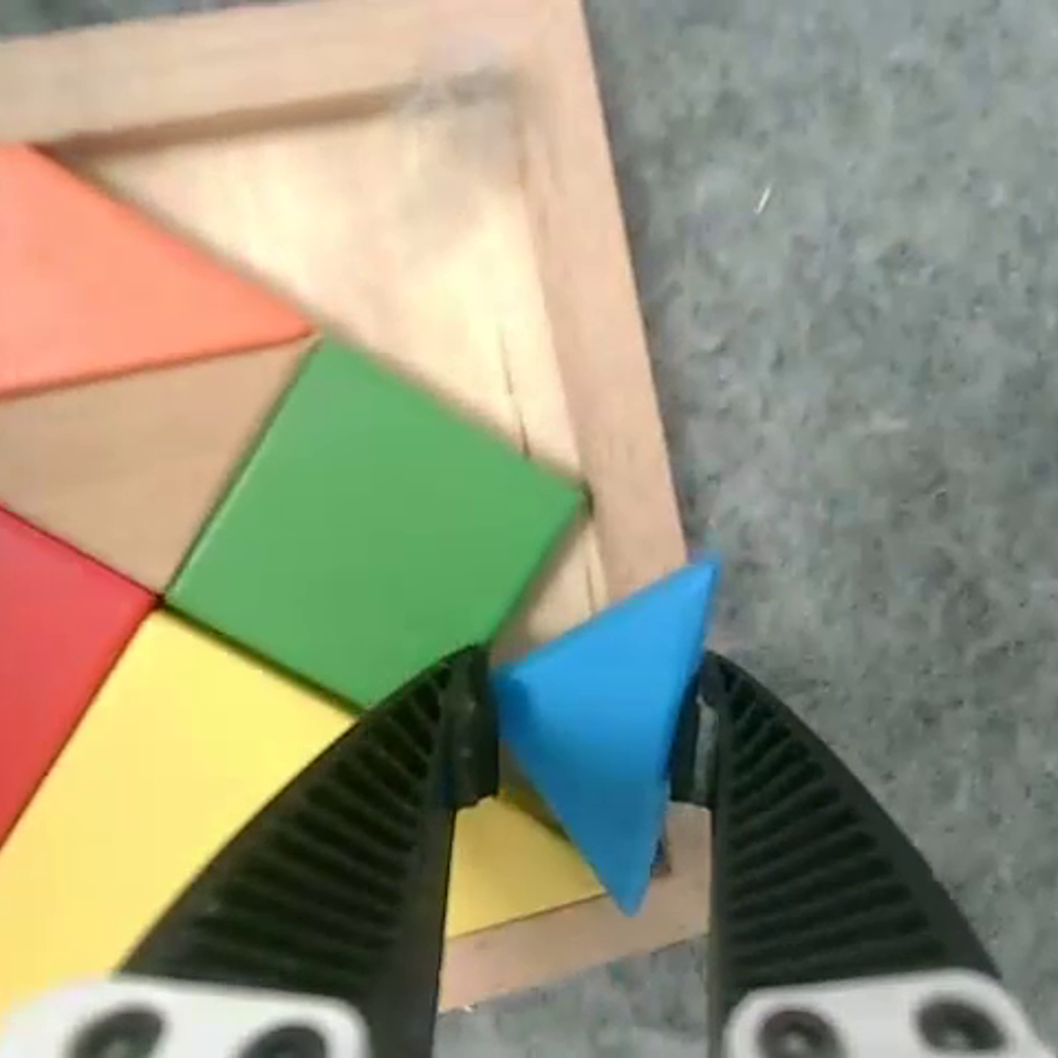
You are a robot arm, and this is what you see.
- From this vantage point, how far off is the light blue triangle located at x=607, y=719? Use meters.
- Roughly 0.122 meters
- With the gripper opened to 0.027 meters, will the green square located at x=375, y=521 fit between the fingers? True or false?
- False
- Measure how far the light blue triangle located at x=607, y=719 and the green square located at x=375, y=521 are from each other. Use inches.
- Roughly 1.7 inches
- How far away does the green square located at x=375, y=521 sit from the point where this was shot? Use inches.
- Roughly 5.5 inches
